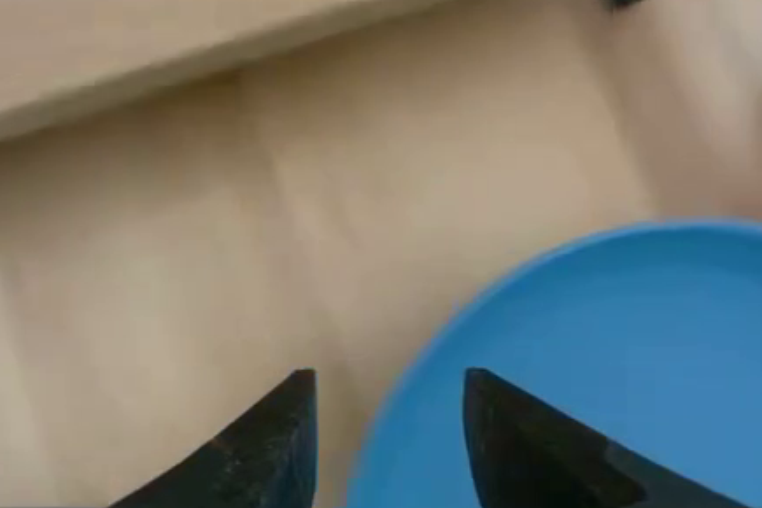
Looking at the image, how far left or right of the fingertips is the blue plate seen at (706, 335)? A rough figure will do.
=> Right: 11 centimetres
Along the gripper's axis, how far is the blue plate ahead of the jaws? A rough figure will do.
=> About 7 centimetres
